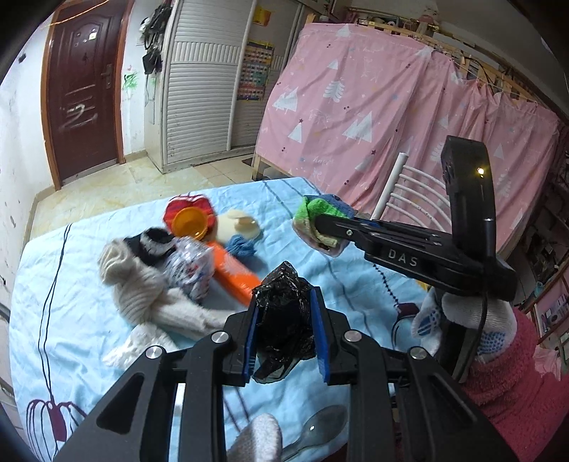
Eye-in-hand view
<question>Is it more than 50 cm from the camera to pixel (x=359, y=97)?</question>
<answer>Yes.</answer>
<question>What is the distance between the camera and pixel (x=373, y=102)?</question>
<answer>Roughly 110.3 cm from the viewpoint.</answer>
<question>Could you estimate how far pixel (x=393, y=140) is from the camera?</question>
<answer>I'd estimate 111.7 cm.</answer>
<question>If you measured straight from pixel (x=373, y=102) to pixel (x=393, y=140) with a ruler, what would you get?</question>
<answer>I get 28.1 cm.</answer>
